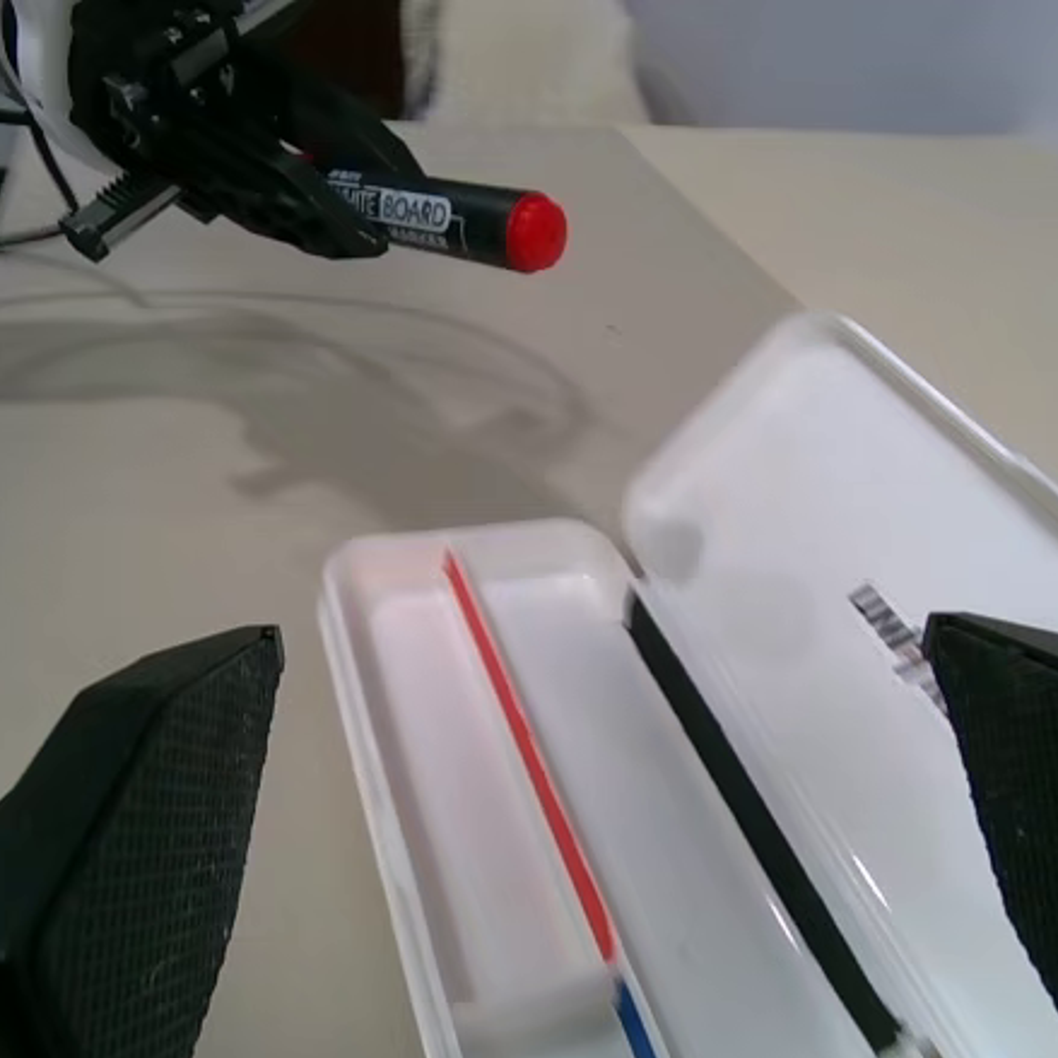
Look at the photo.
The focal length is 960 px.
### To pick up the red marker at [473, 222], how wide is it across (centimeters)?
~1.7 cm.

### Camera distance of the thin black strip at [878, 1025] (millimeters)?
~189 mm.

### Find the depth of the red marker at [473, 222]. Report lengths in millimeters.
~237 mm.

